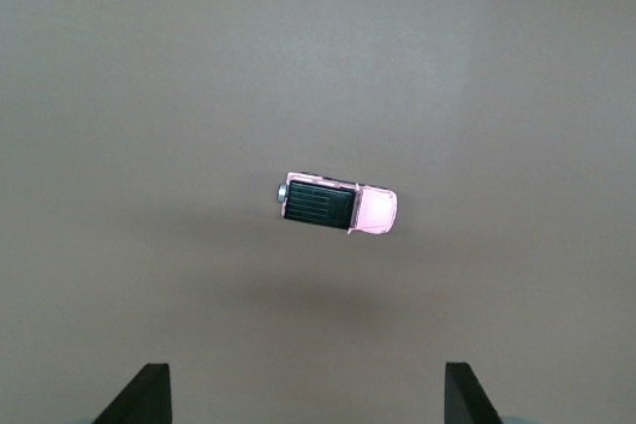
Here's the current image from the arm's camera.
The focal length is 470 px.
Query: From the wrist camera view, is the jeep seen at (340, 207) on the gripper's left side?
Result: no
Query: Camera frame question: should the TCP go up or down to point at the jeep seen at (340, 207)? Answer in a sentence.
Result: Seen from the hand camera, aiming at the jeep seen at (340, 207) calls for a shift up.
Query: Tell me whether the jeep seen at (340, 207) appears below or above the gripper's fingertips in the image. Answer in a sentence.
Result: The jeep seen at (340, 207) appears above the gripper's fingertips in the image.
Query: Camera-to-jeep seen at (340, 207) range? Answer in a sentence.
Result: In this image, the depth of the jeep seen at (340, 207) is roughly 49.5 cm.
